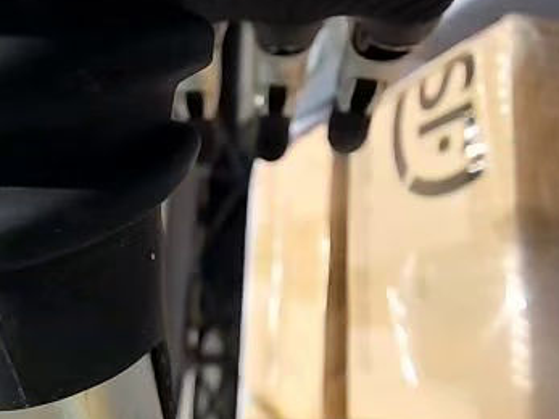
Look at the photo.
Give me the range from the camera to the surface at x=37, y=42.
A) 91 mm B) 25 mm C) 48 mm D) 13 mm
C)
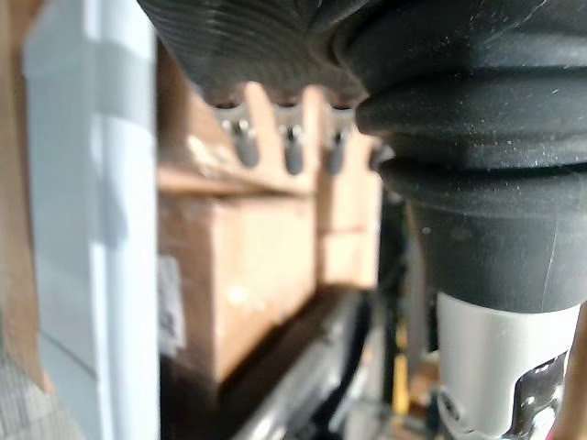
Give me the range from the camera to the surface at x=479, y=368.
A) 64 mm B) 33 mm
A)
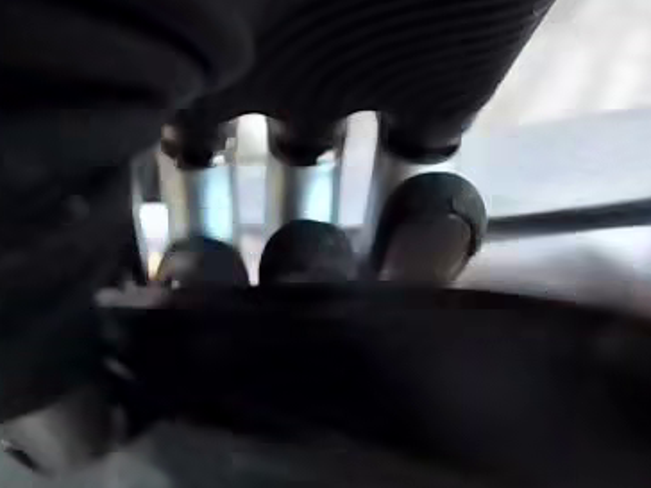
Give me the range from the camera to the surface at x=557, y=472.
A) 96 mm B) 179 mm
A)
